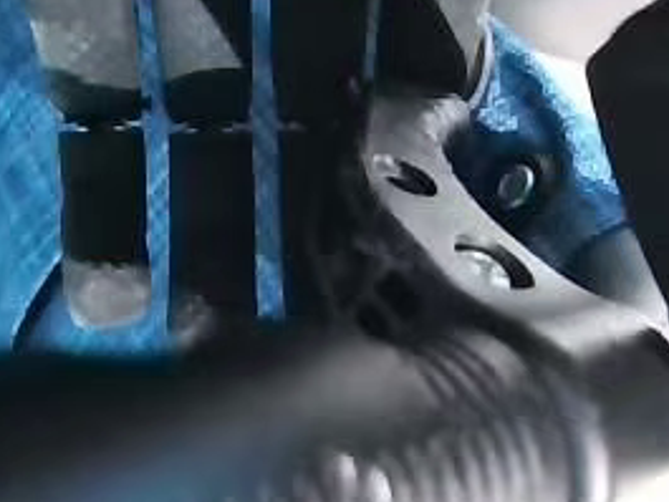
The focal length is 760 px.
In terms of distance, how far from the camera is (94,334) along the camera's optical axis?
0.350ft

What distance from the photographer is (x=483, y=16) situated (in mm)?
114

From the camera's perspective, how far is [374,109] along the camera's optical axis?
0.102 meters

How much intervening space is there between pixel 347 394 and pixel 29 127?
9.2 centimetres

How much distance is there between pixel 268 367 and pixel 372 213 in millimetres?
34

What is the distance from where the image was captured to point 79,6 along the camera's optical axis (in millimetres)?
87

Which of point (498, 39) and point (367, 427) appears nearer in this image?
point (367, 427)

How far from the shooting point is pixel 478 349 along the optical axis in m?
0.071

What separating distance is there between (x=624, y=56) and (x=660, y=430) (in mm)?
36

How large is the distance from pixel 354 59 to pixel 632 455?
58mm

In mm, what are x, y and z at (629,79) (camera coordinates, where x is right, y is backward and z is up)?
(27, -71, 16)

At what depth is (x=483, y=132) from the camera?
0.407 ft

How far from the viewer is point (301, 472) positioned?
53mm

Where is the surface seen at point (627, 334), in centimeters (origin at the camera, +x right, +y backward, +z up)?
(3.0, -8.0, -0.8)

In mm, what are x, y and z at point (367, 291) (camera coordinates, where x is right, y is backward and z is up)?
(4, -87, -5)

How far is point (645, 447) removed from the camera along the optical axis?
0.074 m

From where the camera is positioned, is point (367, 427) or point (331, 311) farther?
point (331, 311)

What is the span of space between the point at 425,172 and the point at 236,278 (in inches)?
1.12

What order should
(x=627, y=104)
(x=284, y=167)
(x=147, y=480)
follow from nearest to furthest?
(x=147, y=480)
(x=627, y=104)
(x=284, y=167)

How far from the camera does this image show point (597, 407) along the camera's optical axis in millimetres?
71

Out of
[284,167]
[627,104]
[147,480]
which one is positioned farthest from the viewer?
[284,167]
